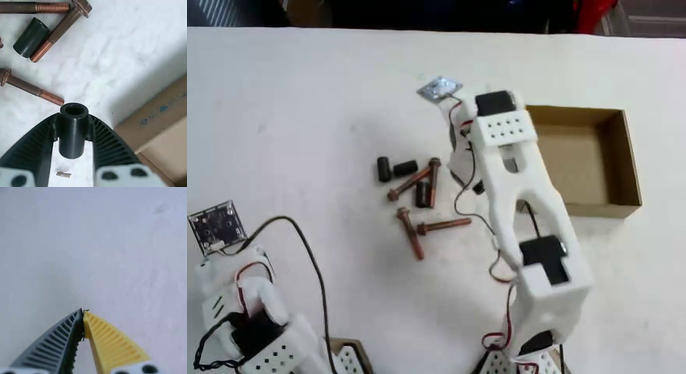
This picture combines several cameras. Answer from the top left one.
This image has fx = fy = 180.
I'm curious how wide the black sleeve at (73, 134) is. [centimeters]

About 2.7 centimeters.

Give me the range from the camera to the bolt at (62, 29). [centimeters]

Approximately 15.2 centimeters.

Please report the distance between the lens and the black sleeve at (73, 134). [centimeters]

Around 12.2 centimeters.

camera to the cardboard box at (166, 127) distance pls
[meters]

I'd say 0.155 meters.

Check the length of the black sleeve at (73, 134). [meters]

It's 0.042 meters long.

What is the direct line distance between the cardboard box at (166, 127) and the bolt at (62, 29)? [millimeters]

About 125 millimeters, straight-line.

